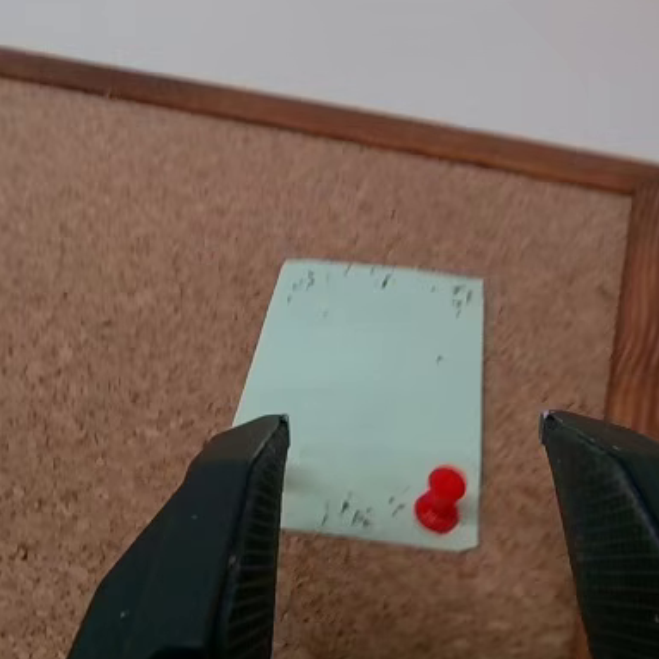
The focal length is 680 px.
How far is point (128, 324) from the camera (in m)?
0.16
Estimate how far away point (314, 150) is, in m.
0.21
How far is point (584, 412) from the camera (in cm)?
14.4
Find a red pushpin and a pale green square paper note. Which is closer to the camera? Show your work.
Red pushpin: at (437, 513), depth: about 12.6 cm
Pale green square paper note: at (369, 350), depth: about 15.5 cm
Compare the depths: 12.6 < 15.5
Closer to the camera: red pushpin
